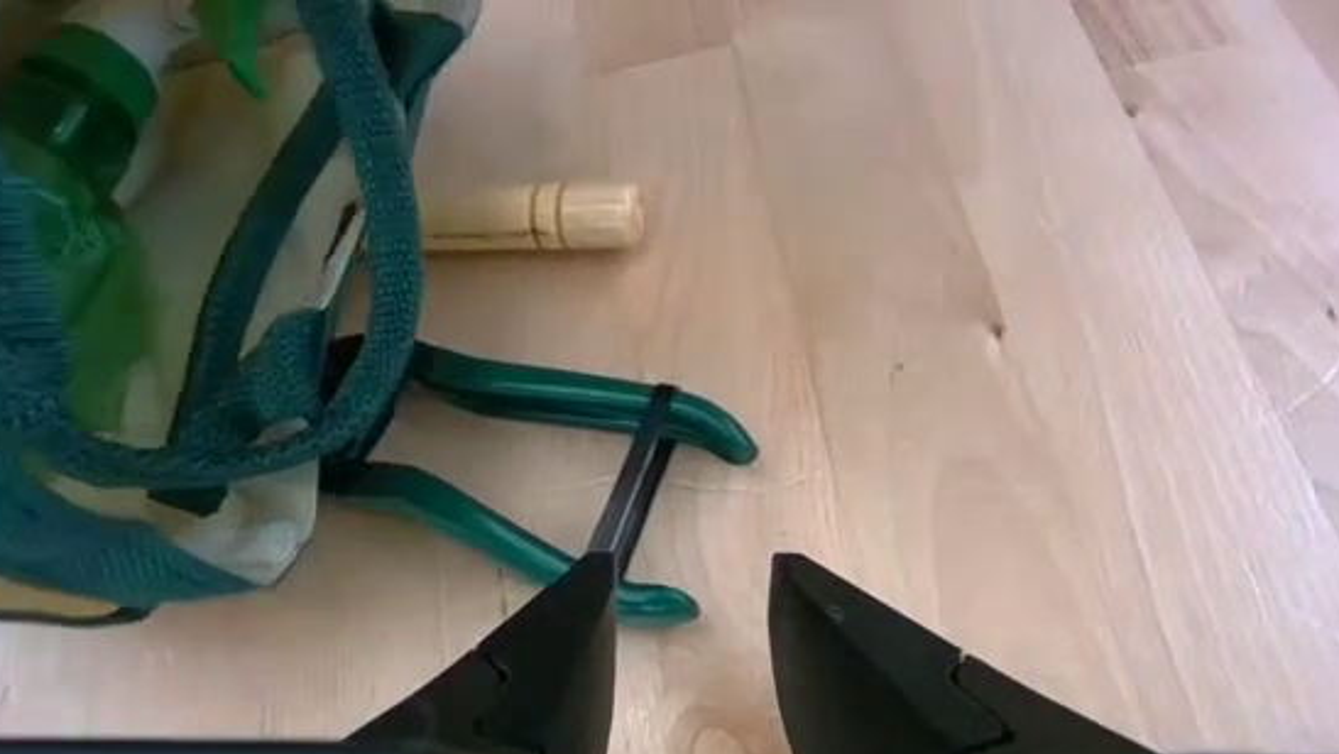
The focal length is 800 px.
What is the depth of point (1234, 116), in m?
0.205
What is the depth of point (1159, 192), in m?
0.200
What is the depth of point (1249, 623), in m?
0.159
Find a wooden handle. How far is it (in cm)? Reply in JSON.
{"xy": [552, 216], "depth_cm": 21.8}
